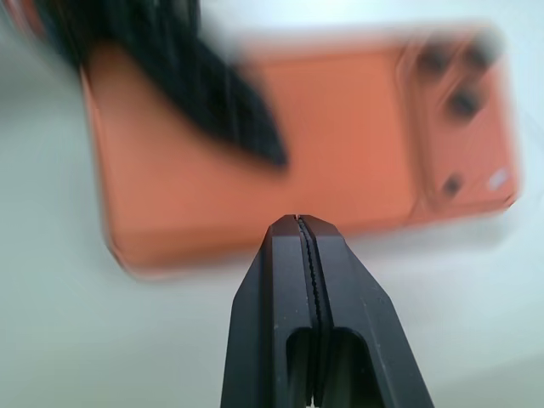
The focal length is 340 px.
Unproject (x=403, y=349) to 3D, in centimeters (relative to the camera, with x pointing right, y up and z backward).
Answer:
(2.3, -2.5, -5.7)

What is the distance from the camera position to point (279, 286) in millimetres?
64

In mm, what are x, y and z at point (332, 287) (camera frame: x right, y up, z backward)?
(12, -16, -63)

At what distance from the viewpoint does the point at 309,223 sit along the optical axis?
0.274 feet

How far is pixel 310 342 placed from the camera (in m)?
0.059

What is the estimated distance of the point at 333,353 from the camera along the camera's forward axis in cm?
5.9

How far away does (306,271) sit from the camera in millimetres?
69

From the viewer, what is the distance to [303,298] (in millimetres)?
62

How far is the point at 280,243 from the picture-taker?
7.5 cm

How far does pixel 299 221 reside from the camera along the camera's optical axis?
0.295 ft

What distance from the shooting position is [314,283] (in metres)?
0.066

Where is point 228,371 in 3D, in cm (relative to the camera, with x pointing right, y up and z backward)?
(-0.6, -2.7, -5.4)
